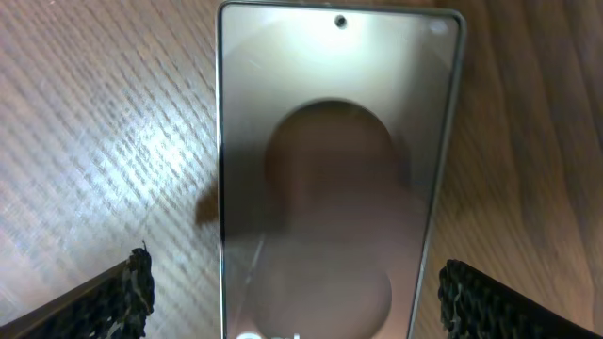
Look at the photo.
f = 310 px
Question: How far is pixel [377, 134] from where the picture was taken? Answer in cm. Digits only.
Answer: 11.2

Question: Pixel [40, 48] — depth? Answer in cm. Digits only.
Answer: 10.2

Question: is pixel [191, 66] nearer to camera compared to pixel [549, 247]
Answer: yep

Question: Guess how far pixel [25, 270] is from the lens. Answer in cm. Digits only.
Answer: 12.3

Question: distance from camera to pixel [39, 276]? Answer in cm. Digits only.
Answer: 12.4

